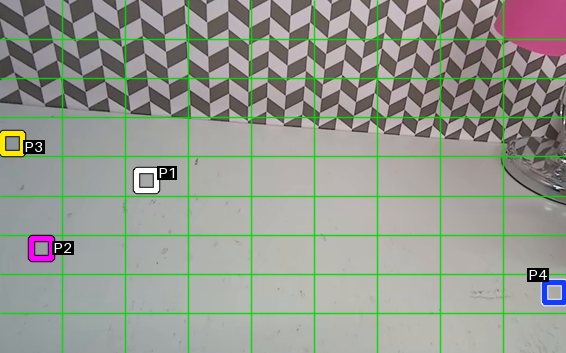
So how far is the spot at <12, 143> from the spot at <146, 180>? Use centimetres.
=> 15.3 cm
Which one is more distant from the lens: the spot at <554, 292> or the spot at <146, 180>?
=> the spot at <146, 180>
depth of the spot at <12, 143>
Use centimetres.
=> 47.7 cm
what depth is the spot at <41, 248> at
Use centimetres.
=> 35.2 cm
